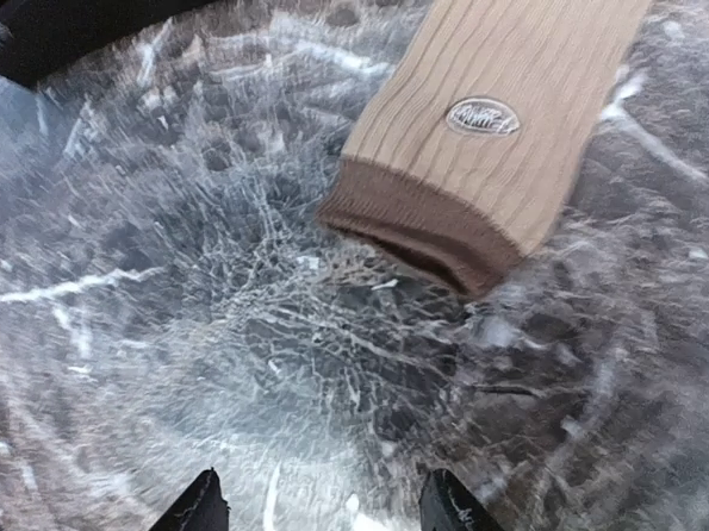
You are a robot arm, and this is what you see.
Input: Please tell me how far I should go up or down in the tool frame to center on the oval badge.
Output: 8.6 centimetres up
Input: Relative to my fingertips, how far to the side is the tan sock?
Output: 4.6 centimetres right
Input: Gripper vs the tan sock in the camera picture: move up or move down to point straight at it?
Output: up
